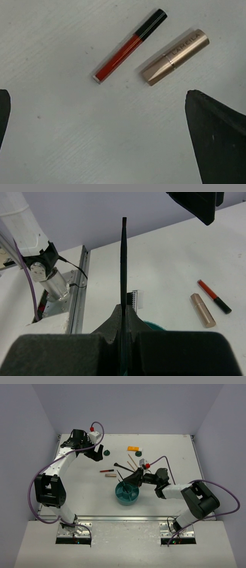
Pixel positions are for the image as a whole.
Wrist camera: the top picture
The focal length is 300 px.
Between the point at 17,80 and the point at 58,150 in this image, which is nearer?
the point at 17,80

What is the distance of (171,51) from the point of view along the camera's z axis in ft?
1.04

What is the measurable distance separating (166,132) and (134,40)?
11.3 centimetres

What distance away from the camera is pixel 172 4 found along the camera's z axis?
319 mm

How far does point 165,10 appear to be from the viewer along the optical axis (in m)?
0.32

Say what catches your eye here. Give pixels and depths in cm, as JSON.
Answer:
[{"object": "gold tube", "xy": [175, 56], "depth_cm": 31.3}, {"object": "red pencil", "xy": [130, 45], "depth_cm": 31.1}]

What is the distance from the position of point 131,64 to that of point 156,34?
4.2 centimetres

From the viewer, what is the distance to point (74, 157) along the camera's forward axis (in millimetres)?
336

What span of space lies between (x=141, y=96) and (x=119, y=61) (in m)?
0.05

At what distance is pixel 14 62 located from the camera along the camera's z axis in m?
0.31

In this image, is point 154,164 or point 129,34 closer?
point 129,34

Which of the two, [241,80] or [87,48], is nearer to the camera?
[87,48]

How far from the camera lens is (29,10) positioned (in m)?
0.30

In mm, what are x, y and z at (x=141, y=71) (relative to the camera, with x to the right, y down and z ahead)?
(20, -24, 327)

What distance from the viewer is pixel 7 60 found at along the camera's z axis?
30.5 centimetres

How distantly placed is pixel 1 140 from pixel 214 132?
0.316 ft

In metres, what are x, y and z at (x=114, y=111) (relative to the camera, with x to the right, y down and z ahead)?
(-0.010, 0.021, 0.332)

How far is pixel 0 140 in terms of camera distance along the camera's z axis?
0.454 feet
